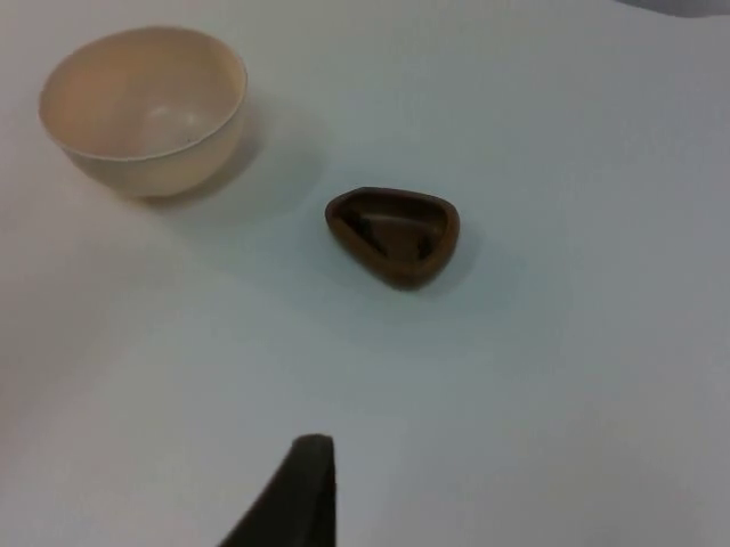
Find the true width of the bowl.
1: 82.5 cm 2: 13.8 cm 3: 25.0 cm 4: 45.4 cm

2: 13.8 cm

